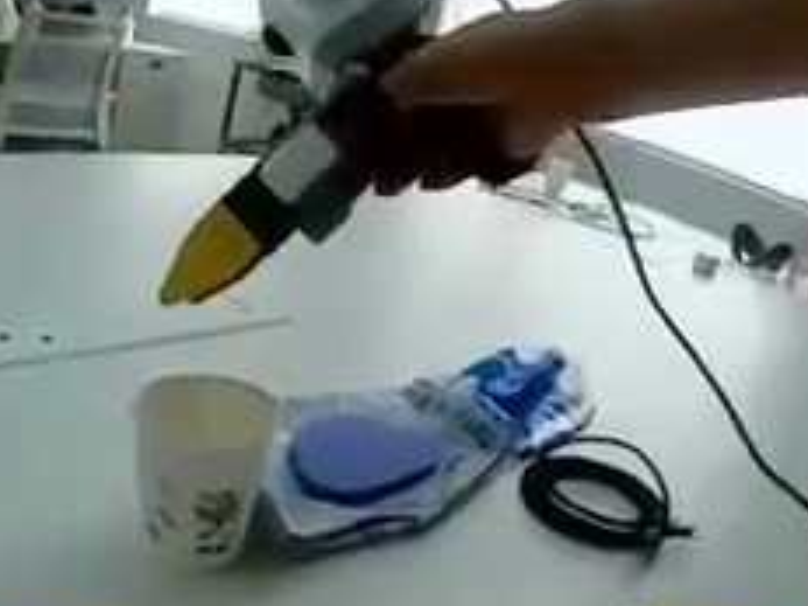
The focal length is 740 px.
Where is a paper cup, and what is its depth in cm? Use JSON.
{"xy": [197, 457], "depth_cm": 31.0}
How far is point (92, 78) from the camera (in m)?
2.915
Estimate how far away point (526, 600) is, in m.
0.374
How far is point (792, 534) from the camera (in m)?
0.492
